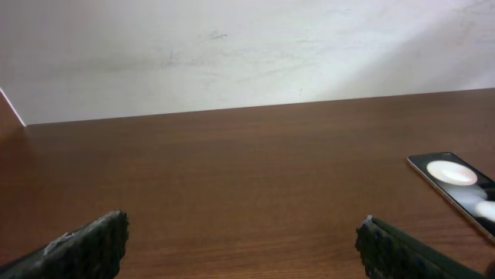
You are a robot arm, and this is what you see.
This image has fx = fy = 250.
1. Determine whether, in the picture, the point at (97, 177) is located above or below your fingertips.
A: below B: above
B: above
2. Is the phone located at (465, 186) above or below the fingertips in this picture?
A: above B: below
A: above
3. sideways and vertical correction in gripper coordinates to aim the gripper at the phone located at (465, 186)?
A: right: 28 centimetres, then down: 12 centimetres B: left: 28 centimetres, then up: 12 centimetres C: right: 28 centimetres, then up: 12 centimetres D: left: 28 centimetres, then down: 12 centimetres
A: right: 28 centimetres, then down: 12 centimetres
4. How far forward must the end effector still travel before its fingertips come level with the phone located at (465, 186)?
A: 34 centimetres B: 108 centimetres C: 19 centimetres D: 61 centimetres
C: 19 centimetres
